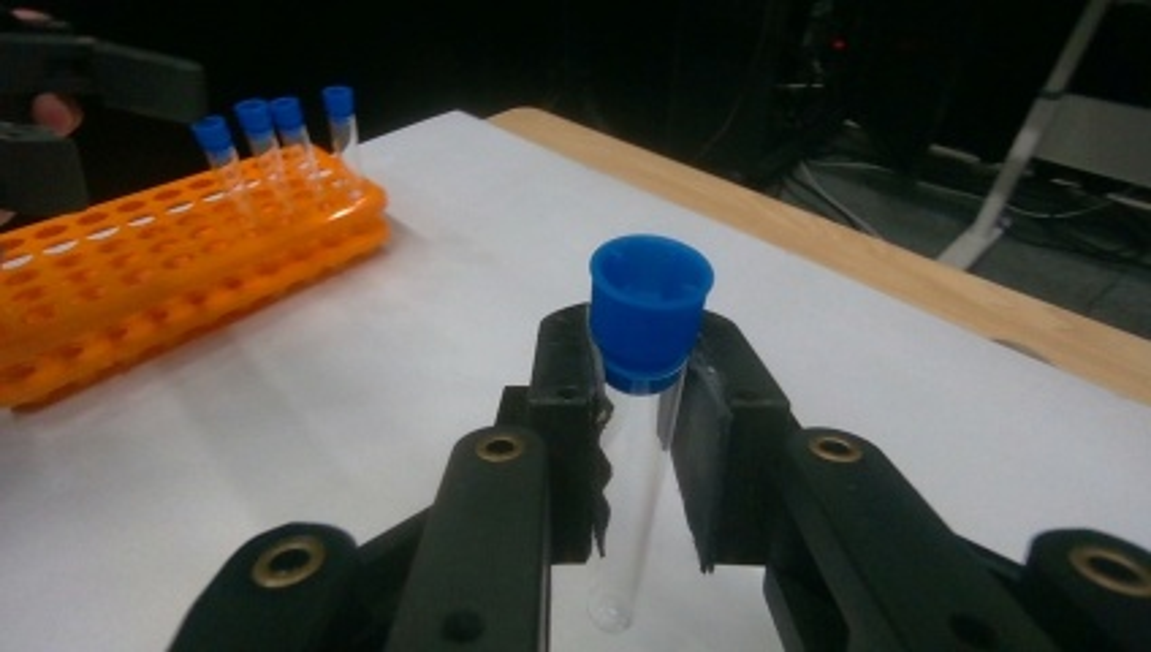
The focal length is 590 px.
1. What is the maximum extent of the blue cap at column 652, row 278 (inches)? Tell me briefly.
0.8 in, roughly.
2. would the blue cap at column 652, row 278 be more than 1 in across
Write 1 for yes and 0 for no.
0
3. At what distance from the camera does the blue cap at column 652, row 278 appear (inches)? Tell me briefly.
2.9 in.
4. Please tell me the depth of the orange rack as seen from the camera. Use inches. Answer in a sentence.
It's about 13.1 in away.
